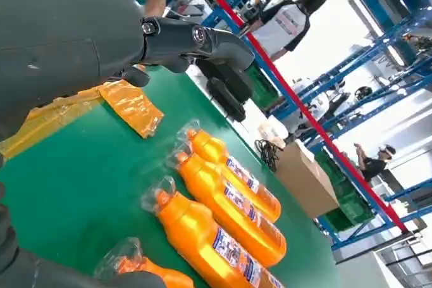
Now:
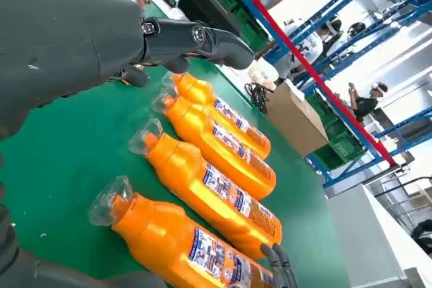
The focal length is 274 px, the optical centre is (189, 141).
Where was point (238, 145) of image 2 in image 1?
[249, 207]
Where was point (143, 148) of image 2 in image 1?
[155, 206]
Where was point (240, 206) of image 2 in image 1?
[250, 275]
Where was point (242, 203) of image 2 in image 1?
[252, 272]
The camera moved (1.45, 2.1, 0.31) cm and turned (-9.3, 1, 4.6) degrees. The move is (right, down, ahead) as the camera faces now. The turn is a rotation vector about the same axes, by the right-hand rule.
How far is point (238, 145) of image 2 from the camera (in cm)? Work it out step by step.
In image 1: (249, 207)
Lens distortion: small
With the camera's turn undone = (249, 207) rotated by (9.3, -1, -4.6) degrees = (246, 157)
Parallax in y = 157 - 145 = 12 px
Pixels from centre = 157 - 141 = 16 px
Depth = (focal length * move down - pixels from centre * move ahead) / parallax = (274 * 2.1 - 16 * 0.31) / 12 = (575.4 - 4.96) / 12 = 570.44 / 12 = 47.5 cm
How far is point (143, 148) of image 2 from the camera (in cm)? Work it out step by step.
In image 1: (155, 206)
Lens distortion: small
With the camera's turn undone = (155, 206) rotated by (9.3, -1, -4.6) degrees = (154, 163)
Parallax in y = 163 - 148 = 15 px
Pixels from centre = 163 - 141 = 22 px
Depth = (focal length * move down - pixels from centre * move ahead) / parallax = (274 * 2.1 - 22 * 0.31) / 15 = (575.4 - 6.82) / 15 = 568.58 / 15 = 37.9 cm
